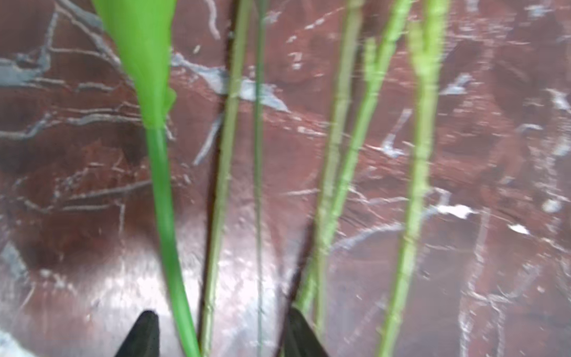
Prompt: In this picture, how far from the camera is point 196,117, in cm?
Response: The range from the camera to point 196,117 is 11.4 cm.

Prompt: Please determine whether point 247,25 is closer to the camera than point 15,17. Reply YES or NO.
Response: NO.

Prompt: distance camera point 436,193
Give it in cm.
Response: The range from the camera to point 436,193 is 18.3 cm.

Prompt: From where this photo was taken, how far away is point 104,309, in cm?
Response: Measured from the camera, point 104,309 is 11.5 cm away.

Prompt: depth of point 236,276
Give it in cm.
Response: The distance between the camera and point 236,276 comes out to 13.8 cm.

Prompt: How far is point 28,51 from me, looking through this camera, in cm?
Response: The z-distance from the camera to point 28,51 is 8.4 cm.

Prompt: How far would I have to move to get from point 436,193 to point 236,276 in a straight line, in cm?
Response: The segment joining point 436,193 and point 236,276 has a length of 10.2 cm.

